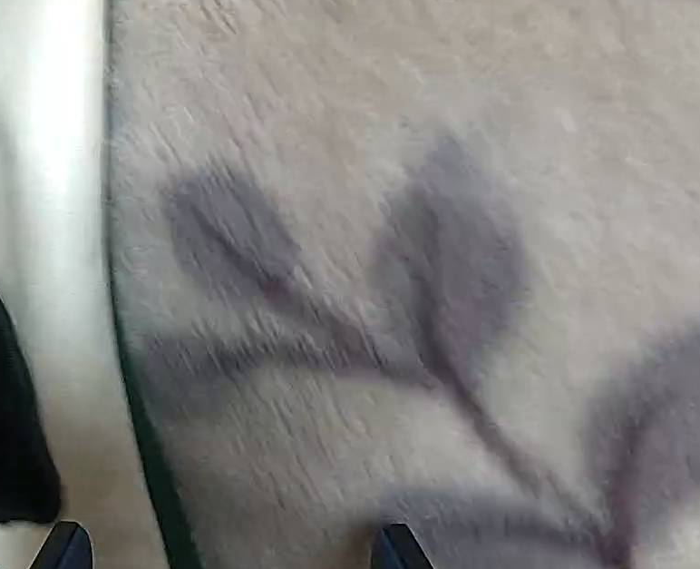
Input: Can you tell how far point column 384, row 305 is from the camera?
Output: 11.4cm
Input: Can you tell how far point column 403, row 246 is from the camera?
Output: 10.9cm
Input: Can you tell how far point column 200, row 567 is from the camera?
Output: 15.0cm
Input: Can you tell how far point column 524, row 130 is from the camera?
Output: 9.3cm
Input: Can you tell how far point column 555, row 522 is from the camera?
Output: 10.2cm
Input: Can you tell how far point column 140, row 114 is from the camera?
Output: 13.7cm
